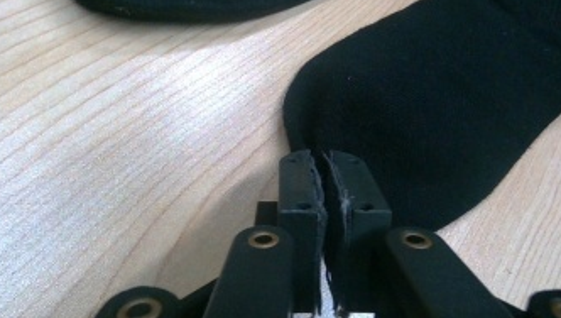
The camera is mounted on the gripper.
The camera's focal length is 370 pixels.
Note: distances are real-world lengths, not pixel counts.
The Euclidean distance from the spot at pixel x=198, y=246 to the spot at pixel x=430, y=176 measures 7.6 centimetres.
Of the spot at pixel x=430, y=176 and the spot at pixel x=198, y=246, the one sitting further away is the spot at pixel x=430, y=176.
From the spot at pixel x=191, y=198 to the spot at pixel x=168, y=10 it is 6.7 centimetres.
The z-distance from the camera to the spot at pixel x=168, y=10 is 12.7 centimetres.
